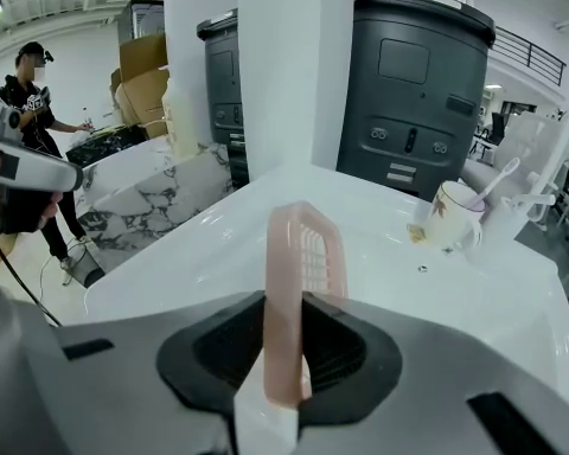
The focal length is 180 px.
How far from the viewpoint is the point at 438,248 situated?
25.0 cm

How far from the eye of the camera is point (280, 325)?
10.4 centimetres

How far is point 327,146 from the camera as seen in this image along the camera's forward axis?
45.7 cm

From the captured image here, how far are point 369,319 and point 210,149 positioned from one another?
1.880 ft

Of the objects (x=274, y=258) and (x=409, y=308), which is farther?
(x=409, y=308)

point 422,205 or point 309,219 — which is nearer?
point 309,219

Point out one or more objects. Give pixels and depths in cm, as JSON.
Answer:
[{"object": "pink slotted tray", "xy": [292, 276], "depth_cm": 10.5}, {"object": "cup", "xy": [451, 216], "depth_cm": 20.4}]

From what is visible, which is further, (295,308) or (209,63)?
(209,63)

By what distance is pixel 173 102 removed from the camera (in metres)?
0.41

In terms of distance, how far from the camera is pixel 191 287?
7.92 inches

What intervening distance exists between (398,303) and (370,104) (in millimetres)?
583

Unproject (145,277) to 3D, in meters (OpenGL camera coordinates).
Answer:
(-0.178, -0.069, -0.196)

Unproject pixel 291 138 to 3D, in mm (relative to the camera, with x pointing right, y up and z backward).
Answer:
(15, 212, -392)

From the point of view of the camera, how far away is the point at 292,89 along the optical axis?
31.5 cm

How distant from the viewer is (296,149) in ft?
1.32

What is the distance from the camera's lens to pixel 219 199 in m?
0.61

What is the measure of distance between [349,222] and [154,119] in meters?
1.33

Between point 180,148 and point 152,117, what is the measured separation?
2.625 feet
